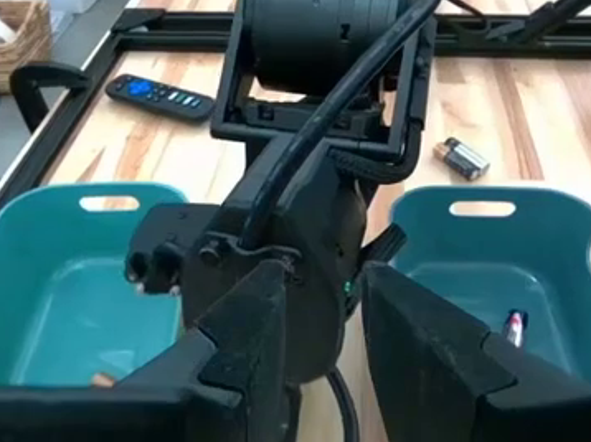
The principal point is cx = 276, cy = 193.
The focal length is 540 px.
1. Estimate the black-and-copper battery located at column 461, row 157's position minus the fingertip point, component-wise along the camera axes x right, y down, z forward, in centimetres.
[16.7, -5.3, 40.4]
